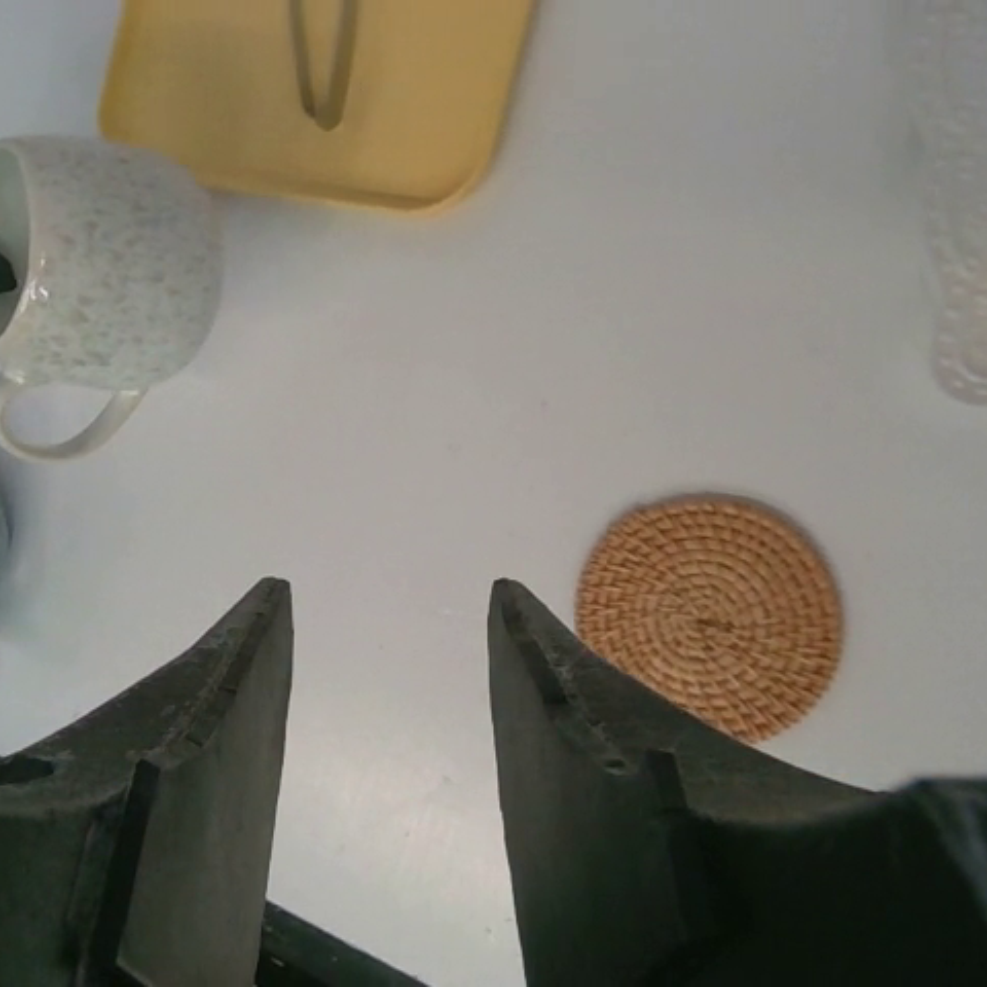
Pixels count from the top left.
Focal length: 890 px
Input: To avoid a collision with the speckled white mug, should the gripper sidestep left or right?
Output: right
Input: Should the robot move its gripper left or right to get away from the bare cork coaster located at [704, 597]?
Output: left
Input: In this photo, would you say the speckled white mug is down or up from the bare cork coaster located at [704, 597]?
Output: up
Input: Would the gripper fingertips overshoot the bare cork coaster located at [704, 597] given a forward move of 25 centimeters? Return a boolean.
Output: true
